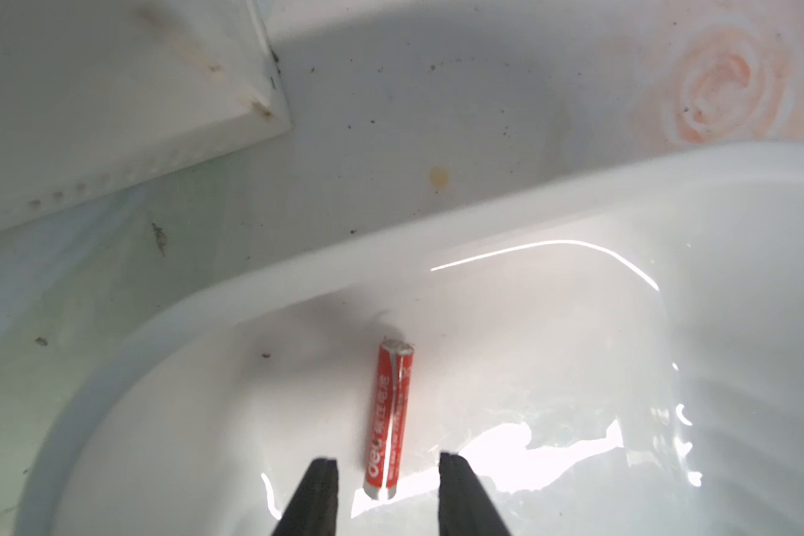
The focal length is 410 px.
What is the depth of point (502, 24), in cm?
11.5
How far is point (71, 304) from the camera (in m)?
0.119
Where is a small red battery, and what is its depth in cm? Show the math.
Position in the image: (394, 361)
Edge pixels: (378, 499), (397, 339)
Size in pixels = √((397 − 378)² + (499 − 339)²) = 161 px
Actual size ≈ 4.6 cm
Depth = focal length × actual size / size in pixels = 410 × 4.6 / 161 = 11.7 cm
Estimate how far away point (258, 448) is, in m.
0.119
